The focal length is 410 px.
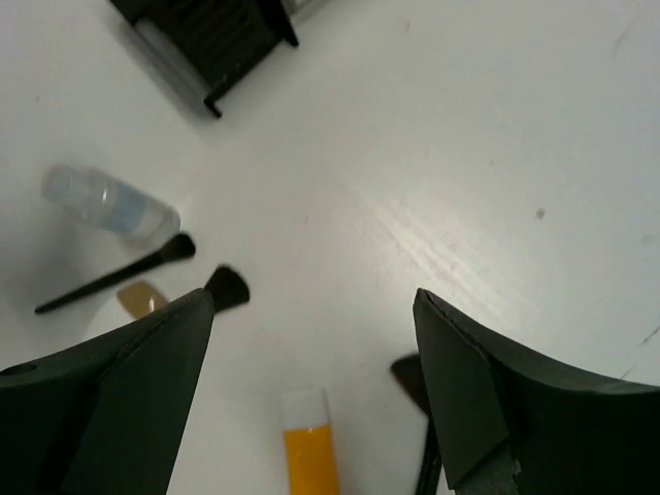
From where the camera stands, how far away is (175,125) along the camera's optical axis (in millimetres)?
401

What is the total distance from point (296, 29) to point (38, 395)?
1.351 feet

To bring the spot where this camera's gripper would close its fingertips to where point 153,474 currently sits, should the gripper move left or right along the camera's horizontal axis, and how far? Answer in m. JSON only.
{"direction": "left", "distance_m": 0.038}

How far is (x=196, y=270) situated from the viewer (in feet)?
1.193

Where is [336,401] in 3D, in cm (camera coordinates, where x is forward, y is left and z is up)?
(31.5, -0.5, -11.6)

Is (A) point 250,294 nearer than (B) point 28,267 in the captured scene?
Yes

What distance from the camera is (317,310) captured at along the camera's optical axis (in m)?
0.333

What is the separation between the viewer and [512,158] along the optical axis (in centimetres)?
32.4

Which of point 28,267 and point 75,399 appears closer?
point 75,399

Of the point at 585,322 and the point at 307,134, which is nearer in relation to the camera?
the point at 585,322

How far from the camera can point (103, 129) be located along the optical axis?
420mm

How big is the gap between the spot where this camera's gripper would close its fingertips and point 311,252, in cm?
19.6

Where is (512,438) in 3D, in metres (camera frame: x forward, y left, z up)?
(0.071, -0.032, -0.033)

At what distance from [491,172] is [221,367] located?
27.6cm

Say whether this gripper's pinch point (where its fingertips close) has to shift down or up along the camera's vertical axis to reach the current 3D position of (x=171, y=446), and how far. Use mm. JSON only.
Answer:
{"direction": "down", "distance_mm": 37}

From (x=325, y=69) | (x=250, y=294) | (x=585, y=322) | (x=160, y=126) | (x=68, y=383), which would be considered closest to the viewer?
(x=68, y=383)

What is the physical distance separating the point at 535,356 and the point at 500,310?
0.232 meters

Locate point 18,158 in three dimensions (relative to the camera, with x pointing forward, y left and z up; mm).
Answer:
(438, 343, 105)

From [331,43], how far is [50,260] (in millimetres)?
350

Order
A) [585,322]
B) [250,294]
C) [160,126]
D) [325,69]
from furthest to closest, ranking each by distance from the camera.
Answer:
[160,126] > [325,69] > [250,294] > [585,322]

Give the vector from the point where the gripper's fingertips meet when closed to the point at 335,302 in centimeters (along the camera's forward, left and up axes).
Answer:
(18.2, -1.1, -2.3)

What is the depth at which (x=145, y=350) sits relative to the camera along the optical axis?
95 mm

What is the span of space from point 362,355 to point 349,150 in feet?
0.575

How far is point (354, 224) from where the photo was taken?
1.119ft

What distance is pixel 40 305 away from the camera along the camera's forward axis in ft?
1.268

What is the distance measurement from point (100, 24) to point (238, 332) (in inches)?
15.31

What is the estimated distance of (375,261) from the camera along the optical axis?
331mm
